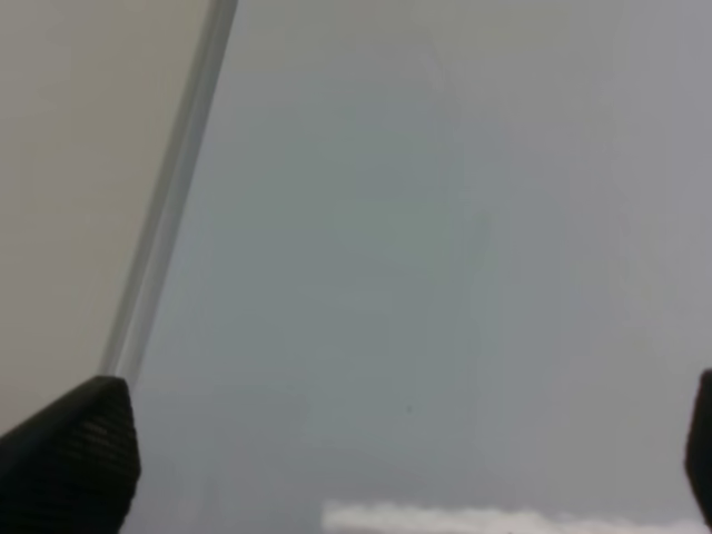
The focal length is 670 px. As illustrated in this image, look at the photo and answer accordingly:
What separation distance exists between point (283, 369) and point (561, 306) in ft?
0.518

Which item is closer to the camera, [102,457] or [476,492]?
[102,457]

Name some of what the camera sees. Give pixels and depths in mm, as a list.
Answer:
- whiteboard (445, 223): 399 mm

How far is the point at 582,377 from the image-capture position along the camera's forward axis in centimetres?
36.0

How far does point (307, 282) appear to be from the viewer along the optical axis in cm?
39.0

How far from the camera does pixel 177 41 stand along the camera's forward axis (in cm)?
47.3

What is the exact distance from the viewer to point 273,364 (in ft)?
1.221

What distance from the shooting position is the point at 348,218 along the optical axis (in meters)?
0.405

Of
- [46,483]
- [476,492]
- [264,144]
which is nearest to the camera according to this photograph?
[46,483]

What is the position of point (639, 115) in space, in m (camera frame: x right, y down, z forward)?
(0.172, -0.097, 0.424)

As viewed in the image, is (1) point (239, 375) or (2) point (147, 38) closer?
(1) point (239, 375)

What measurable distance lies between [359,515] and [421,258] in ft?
0.472

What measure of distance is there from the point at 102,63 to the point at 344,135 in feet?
0.590

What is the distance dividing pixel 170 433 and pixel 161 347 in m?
0.049

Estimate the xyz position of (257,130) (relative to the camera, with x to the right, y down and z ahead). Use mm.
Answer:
(-67, -90, 435)

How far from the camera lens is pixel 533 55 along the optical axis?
44.7 cm

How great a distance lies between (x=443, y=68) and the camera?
44.6 cm

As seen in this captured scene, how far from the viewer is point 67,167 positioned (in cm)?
43.4
